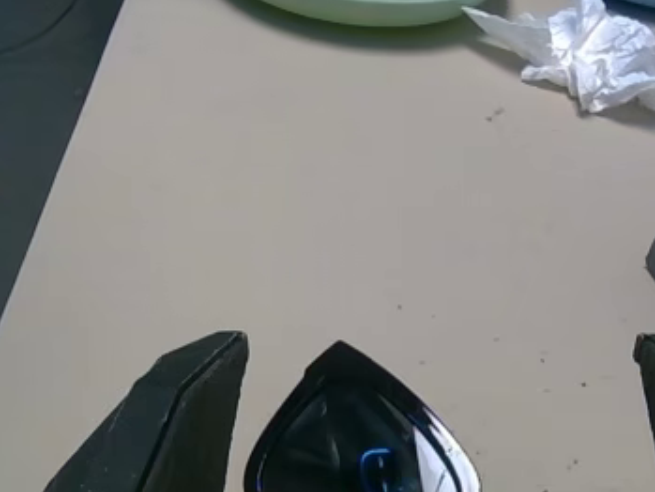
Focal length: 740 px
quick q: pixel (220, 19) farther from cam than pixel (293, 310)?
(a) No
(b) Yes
(b)
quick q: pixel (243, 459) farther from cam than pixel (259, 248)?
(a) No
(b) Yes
(a)
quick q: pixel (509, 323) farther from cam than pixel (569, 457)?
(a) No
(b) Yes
(b)
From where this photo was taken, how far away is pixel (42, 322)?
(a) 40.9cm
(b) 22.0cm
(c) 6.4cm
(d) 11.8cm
(b)
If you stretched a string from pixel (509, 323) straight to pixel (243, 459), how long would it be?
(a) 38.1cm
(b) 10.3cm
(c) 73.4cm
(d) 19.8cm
(b)
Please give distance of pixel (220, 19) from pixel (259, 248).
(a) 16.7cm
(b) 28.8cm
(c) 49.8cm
(a)
